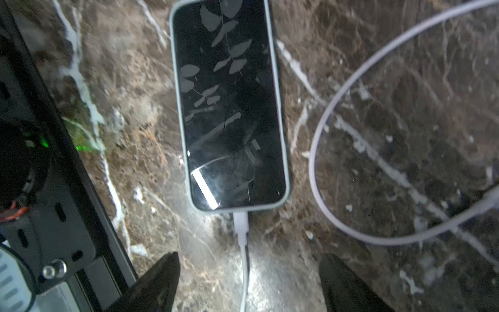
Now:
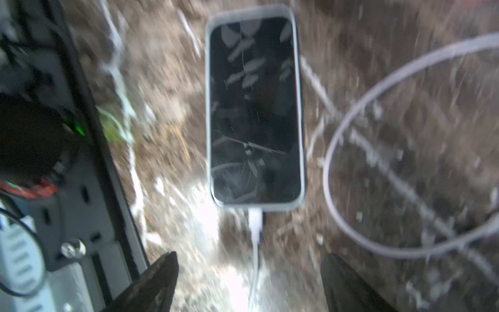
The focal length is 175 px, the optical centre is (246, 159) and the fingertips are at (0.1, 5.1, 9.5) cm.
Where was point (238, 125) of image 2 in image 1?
[214, 121]
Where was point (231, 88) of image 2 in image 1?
[202, 81]
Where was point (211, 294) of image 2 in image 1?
[203, 300]
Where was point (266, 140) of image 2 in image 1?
[244, 136]
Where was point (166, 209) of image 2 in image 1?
[149, 219]
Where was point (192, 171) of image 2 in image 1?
[171, 177]
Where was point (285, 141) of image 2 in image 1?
[266, 136]
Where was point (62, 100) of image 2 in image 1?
[20, 112]
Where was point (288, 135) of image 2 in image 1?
[269, 128]
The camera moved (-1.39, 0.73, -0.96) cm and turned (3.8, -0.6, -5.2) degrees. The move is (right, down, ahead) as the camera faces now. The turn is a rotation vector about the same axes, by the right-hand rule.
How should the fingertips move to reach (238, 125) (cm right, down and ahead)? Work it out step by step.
In image 1: (214, 121)
Lens distortion: small
With the camera's turn undone = (214, 121) rotated by (-3.8, 0.6, 5.2) degrees = (219, 130)
Disparity in x = 219 - 238 = -19 px
Pixels from centre = 219 - 246 = -27 px
Depth = (focal length × move right - pixels from centre × move ahead) / disparity = (175 × (-1.39) - (-27) × (-0.96)) / (-19) = (-243.25 - 25.92) / (-19) = -269.17 / (-19) = 14.2 cm
Right of the camera ≈ -0.6 cm
Down from the camera ≈ -2.6 cm
Offset = (right, down, depth) - fingertips = (-0.6, -2.6, 14.2) - (0.1, 5.1, 9.5) = (-0.7, -7.7, 4.7) cm
Would closing now pinch that exact spot? no
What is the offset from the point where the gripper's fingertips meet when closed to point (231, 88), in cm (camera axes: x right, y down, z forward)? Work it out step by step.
In image 1: (202, 81)
Lens distortion: small
With the camera's turn undone = (202, 81) rotated by (-3.8, 0.6, 5.2) degrees = (212, 91)
Disparity in x = 212 - 231 = -19 px
Pixels from centre = 212 - 246 = -34 px
Depth = (focal length × move right - pixels from centre × move ahead) / disparity = (175 × (-1.39) - (-34) × (-0.96)) / (-19) = (-243.25 - 32.64) / (-19) = -275.89 / (-19) = 14.5 cm
Right of the camera ≈ -1.3 cm
Down from the camera ≈ -5.5 cm
Offset = (right, down, depth) - fingertips = (-1.3, -5.5, 14.5) - (0.1, 5.1, 9.5) = (-1.4, -10.6, 5.0) cm
Would closing now pinch that exact spot? no
